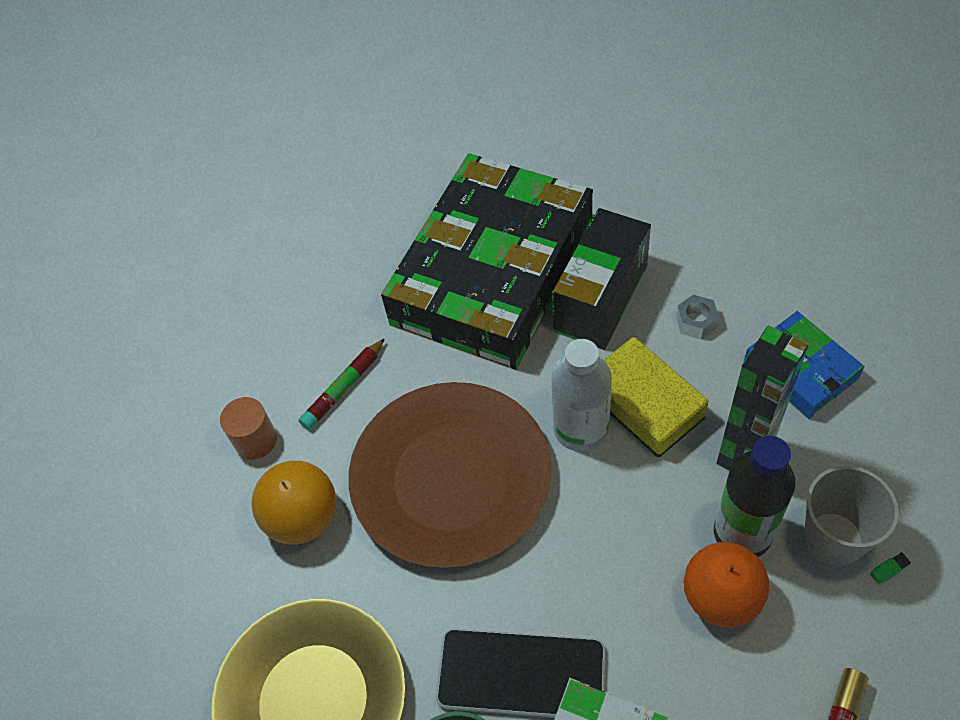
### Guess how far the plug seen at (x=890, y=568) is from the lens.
approx. 90.6 centimetres

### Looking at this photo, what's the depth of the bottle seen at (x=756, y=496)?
approx. 82.9 centimetres

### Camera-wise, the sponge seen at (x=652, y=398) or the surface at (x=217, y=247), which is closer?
the sponge seen at (x=652, y=398)

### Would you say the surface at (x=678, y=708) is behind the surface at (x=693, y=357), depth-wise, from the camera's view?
nope

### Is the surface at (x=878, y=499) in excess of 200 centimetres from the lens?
nope

